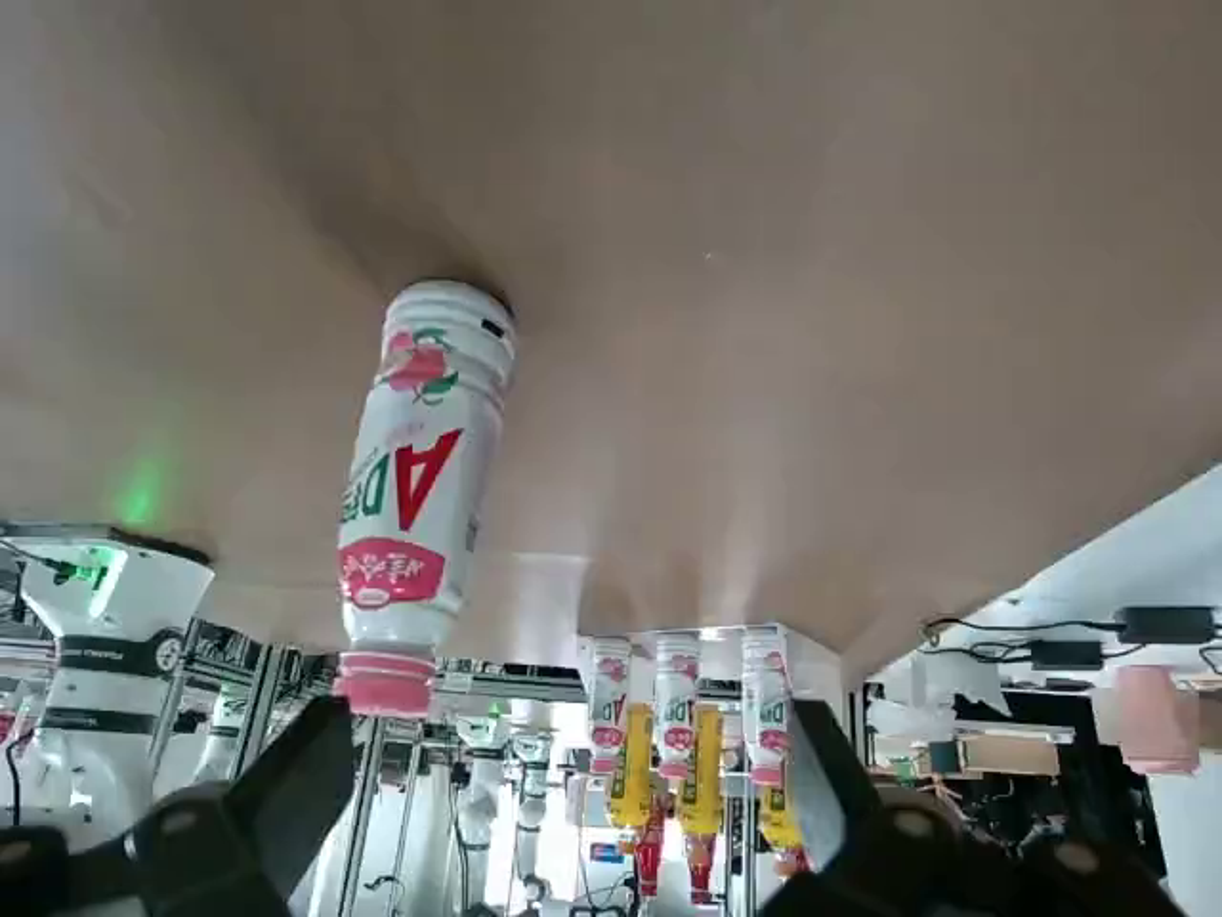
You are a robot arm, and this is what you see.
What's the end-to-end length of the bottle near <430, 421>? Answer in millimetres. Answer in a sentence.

I make the bottle near <430, 421> about 198 millimetres.

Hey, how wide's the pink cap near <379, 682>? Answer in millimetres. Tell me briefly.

About 25 millimetres across.

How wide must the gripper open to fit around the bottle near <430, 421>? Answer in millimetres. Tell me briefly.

Probably around 59 millimetres.

